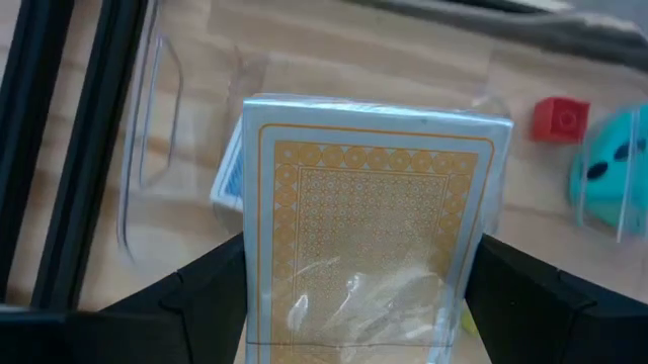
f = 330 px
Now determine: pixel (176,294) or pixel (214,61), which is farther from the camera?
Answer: pixel (214,61)
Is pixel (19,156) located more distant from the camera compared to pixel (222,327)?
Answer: yes
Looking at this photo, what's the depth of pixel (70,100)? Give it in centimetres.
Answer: 25.1
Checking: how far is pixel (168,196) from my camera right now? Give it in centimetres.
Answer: 25.5
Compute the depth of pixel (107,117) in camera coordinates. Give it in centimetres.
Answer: 24.7
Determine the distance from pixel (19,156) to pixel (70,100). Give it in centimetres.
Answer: 5.4
